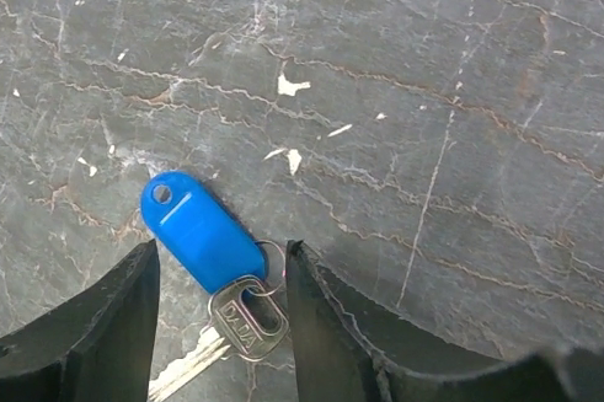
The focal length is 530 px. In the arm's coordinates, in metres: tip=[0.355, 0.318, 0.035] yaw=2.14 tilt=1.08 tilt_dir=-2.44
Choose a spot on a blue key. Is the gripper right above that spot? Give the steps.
Blue key: pixel (192, 225)
Spot straight below the gripper: (236, 256)
Gap right in the picture ≈ -0.014 m
Gap up in the picture ≈ 0.010 m
Picture right, in the arm's axes = (cos(yaw), sin(yaw)) = (cos(2.14), sin(2.14)) = (-0.539, 0.842)
Picture up, in the arm's axes = (-sin(yaw), cos(yaw)) = (-0.842, -0.539)
Move = gap right × picture right + gap up × picture up = -0.014 × (-0.539, 0.842) + 0.010 × (-0.842, -0.539) = (-0.001, -0.017) m
Goal = tip + move = (0.355, 0.318) + (-0.001, -0.017) = (0.354, 0.301) m
Distance to move = √((-0.001)² + (-0.017)²) = 0.017 m
Lined up (within 0.02 m)? 0.017 < 0.02, so yes
